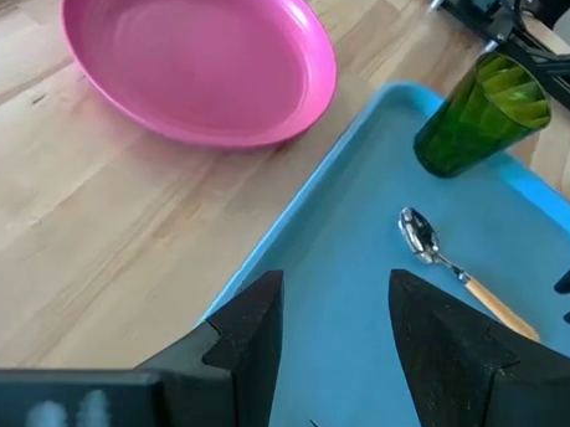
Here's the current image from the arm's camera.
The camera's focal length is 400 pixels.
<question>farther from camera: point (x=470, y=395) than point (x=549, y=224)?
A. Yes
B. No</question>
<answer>B</answer>
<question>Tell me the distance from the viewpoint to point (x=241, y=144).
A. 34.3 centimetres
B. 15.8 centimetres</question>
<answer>A</answer>
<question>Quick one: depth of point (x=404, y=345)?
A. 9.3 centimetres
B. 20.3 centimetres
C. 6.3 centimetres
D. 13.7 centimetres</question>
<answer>A</answer>
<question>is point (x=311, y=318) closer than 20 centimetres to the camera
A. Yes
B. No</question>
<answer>B</answer>
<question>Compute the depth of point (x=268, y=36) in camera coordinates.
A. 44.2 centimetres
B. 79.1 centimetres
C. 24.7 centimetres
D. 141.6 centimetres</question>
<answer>A</answer>
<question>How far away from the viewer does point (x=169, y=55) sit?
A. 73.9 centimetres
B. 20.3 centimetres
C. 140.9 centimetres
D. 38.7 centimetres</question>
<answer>D</answer>
